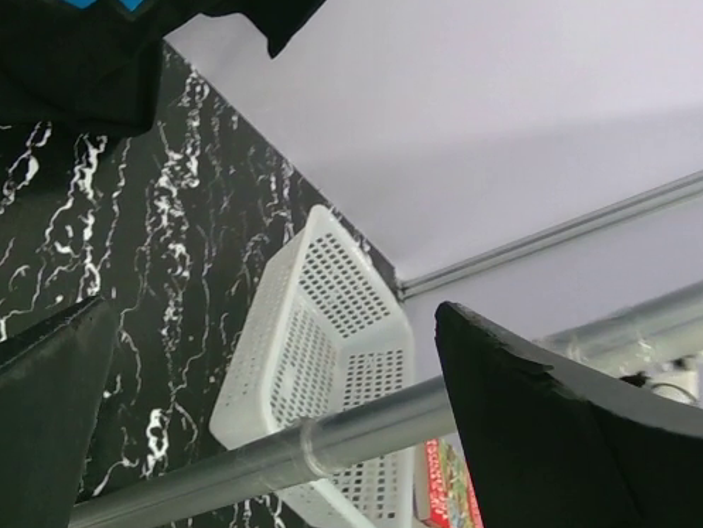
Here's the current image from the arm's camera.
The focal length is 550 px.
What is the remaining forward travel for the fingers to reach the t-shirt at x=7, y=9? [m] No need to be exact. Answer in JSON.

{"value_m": 0.30}

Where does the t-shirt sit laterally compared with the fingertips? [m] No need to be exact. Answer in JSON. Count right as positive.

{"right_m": -0.20}

